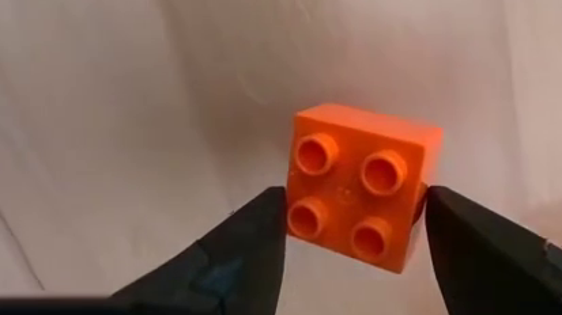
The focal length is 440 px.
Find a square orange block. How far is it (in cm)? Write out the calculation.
Pixel: (359, 183)
Endpoints: (289, 168), (422, 201)
Apparent size = √((422 − 289)² + (201 − 168)²) = 137 px
Real size ≈ 3.1 cm
Distance = focal length × real size / apparent size = 440 × 3.1 / 137 = 10.0 cm
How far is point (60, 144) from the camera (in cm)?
13.0
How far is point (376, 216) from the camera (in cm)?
9.8
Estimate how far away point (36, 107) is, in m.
0.126
